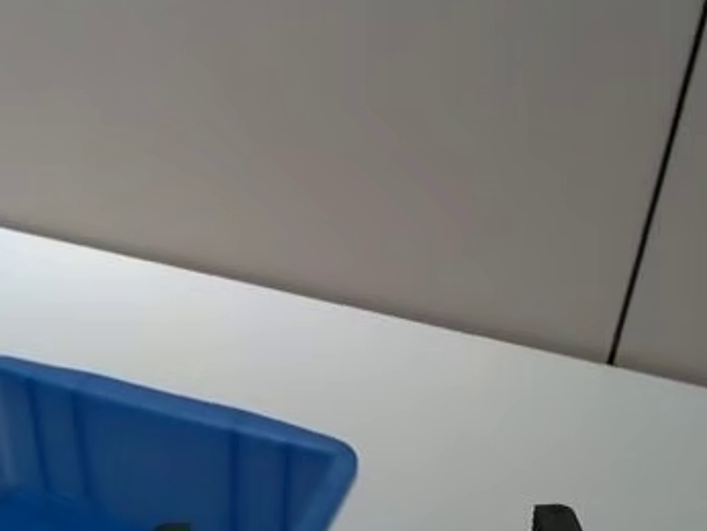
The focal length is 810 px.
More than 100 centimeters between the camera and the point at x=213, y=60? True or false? False.
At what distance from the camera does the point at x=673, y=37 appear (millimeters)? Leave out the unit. 445
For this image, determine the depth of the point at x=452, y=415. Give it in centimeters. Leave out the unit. 45.7
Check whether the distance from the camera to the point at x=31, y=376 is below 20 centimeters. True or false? False.
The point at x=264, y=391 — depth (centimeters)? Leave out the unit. 46.6
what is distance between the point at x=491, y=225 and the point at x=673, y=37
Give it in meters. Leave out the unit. 0.147
